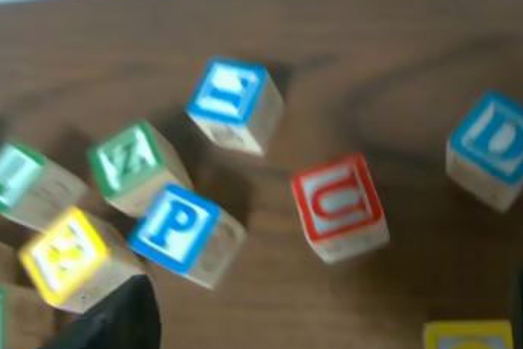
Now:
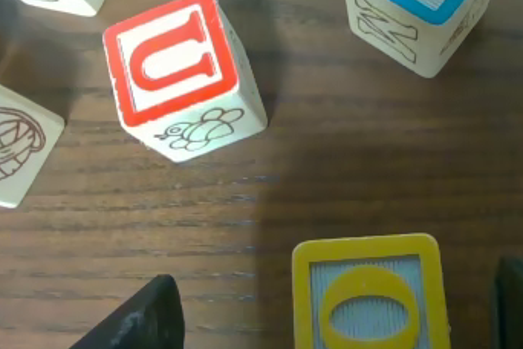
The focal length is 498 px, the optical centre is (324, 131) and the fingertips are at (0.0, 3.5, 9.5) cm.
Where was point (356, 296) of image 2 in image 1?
out of view
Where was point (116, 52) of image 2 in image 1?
[302, 192]
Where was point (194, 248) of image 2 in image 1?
[346, 325]
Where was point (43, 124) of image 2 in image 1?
[236, 232]
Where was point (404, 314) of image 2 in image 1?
out of view
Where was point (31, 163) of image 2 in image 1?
[225, 258]
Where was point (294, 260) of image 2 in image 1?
[425, 336]
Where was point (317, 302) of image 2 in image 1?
out of view
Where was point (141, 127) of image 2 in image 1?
[319, 243]
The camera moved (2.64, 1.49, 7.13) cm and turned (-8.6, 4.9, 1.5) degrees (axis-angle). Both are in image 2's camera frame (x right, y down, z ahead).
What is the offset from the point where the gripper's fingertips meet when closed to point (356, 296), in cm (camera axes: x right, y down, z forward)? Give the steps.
In image 1: out of view, so can't triangulate
Estimated depth ≈ 9.7 cm
Right of the camera = (x − centre x) × depth ÷ focal length = (356 − 324) × 9.7 ÷ 498 = 0.6 cm
Down from the camera = (y − centre y) × depth ÷ focal length = (296 − 131) × 9.7 ÷ 498 = 3.2 cm
Offset = (right, down, depth) − fingertips = (0.6, 3.2, 9.7) − (0.0, 3.5, 9.5) = (0.6, -0.3, 0.2) cm
Between the fingers? yes
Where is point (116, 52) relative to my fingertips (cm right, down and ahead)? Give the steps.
In image 1: (302, 192)
Lens distortion: small
Without the rotation = (302, 192) rotated by (8.6, -4.9, -1.5) degrees = (260, 118)
Disparity in x = 260 − 116 = 144 px
Pixels from centre = 260 − 324 = -64 px
Depth = (focal length × move right − pixels from centre × move ahead) ÷ disparity = (498 × 2.64 − (-64) × 7.13) ÷ 144 = (1314.72 − (-456.32)) ÷ 144 = 1771.04 ÷ 144 = 12.3 cm
Right of the camera = (x − centre x) × depth ÷ focal length = (116 − 324) × 12.3 ÷ 498 = -5.1 cm
Down from the camera = (y − centre y) × depth ÷ focal length = (52 − 131) × 12.3 ÷ 498 = -2.0 cm
Offset = (right, down, depth) − fingertips = (-5.1, -2.0, 12.3) − (0.0, 3.5, 9.5) = (-5.1, -5.5, 2.8) cm
Between the fingers? no
